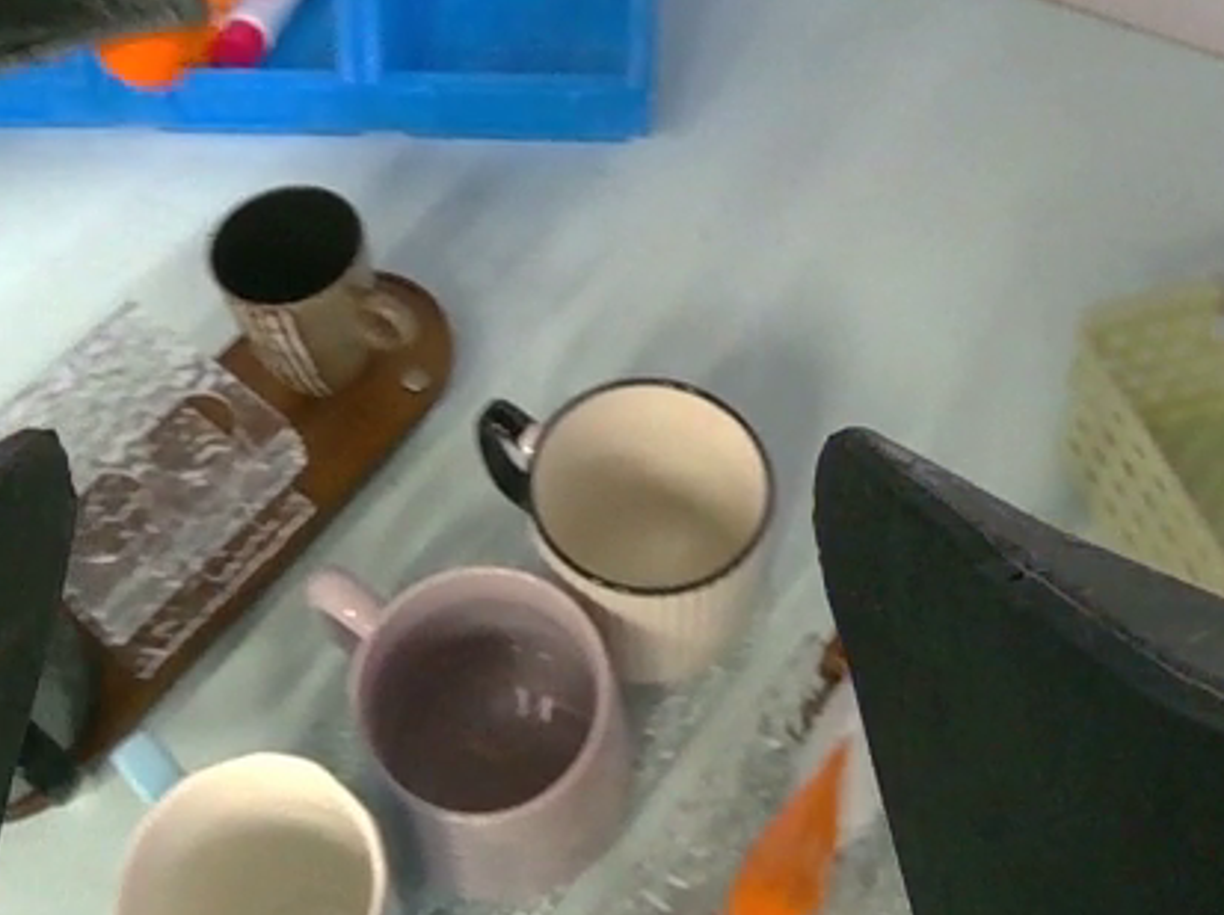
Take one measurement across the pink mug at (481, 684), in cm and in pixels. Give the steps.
Physical size ≈ 11.4 cm
Edges: (438, 575), (560, 884)
Apparent size = √((560 − 438)² + (884 − 575)²) = 332 px
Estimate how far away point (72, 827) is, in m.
0.508
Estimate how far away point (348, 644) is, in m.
0.483
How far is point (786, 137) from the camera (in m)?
0.683
